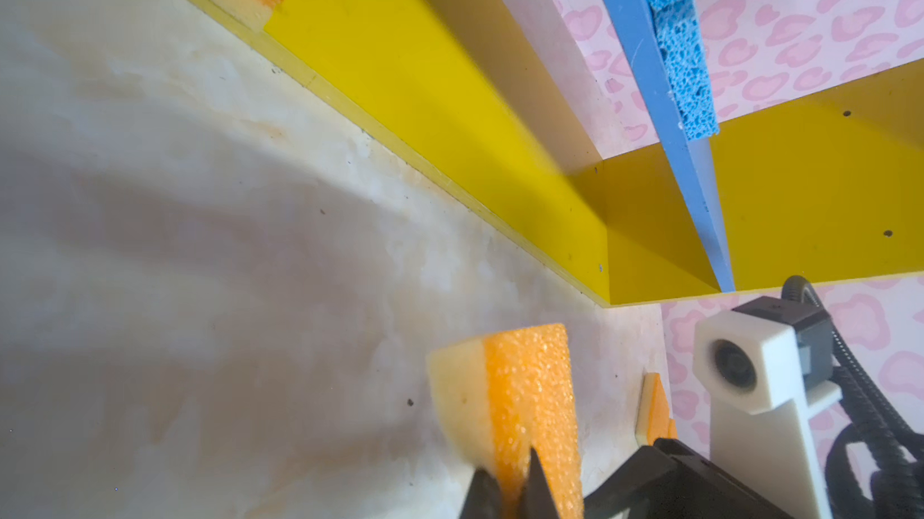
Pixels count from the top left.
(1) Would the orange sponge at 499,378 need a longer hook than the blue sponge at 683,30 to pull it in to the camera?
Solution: no
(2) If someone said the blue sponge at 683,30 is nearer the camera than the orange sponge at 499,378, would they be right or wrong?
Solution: wrong
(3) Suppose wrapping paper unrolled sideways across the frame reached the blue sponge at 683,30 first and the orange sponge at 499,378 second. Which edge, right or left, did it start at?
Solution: right
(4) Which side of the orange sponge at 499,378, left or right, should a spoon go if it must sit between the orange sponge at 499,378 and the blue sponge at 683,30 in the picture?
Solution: right
